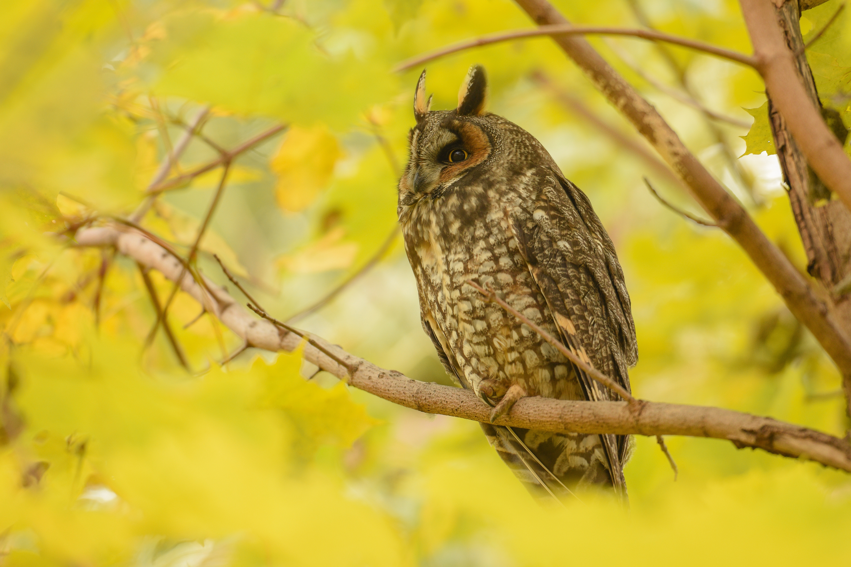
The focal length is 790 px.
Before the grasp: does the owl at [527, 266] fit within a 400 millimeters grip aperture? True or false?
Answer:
true
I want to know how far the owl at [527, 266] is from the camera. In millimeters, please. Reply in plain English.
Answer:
The owl at [527, 266] appears at a camera distance of 597 millimeters.
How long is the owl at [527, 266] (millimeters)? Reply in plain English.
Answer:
Physically, the owl at [527, 266] is about 350 millimeters in length.
